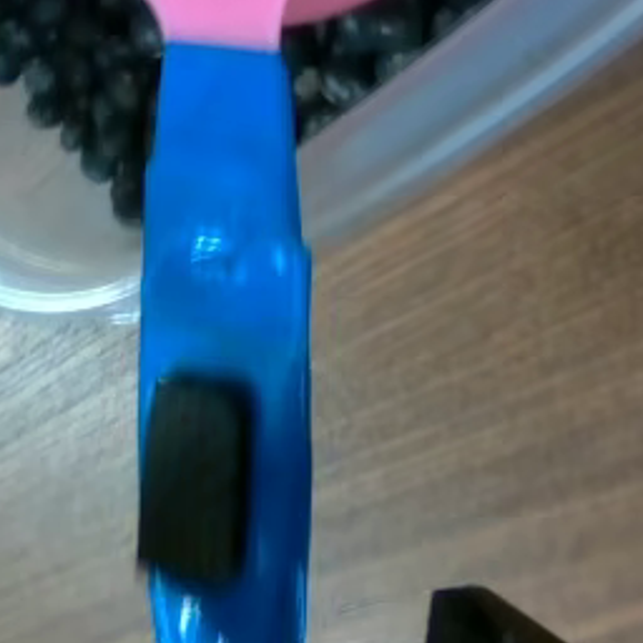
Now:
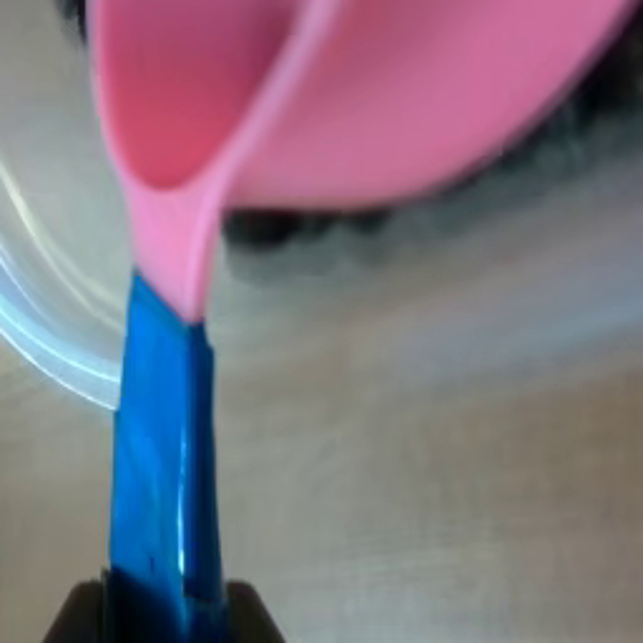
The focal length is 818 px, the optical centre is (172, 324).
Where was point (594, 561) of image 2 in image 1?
[451, 469]
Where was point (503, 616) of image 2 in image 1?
[390, 536]
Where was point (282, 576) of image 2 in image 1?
hidden
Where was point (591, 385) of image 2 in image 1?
[423, 319]
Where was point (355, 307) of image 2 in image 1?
hidden
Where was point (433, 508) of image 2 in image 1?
[320, 451]
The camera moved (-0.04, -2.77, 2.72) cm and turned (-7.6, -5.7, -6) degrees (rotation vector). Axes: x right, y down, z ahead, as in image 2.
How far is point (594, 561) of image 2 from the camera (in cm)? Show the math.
In image 1: (451, 469)
Lens distortion: small
With the camera's turn undone = (451, 469) rotated by (7.6, 5.7, 6) degrees = (528, 396)
Disparity in y = 396 - 561 = -165 px
Pixels from centre = 396 - 324 = 72 px
Depth = (focal length · move down - pixels from centre · move ahead) / disparity = (818 · (-2.77) - 72 · 2.72) / (-165) = (-2265.86 - 195.84) / (-165) = -2461.7 / (-165) = 14.9 cm
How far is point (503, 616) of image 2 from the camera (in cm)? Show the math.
In image 1: (390, 536)
Lens distortion: small
With the camera's turn undone = (390, 536) rotated by (7.6, 5.7, 6) degrees = (454, 454)
Disparity in y = 454 - 616 = -162 px
Pixels from centre = 454 - 324 = 130 px
Depth = (focal length · move down - pixels from centre · move ahead) / disparity = (818 · (-2.77) - 130 · 2.72) / (-162) = (-2265.86 - 353.6) / (-162) = -2619.46 / (-162) = 16.2 cm
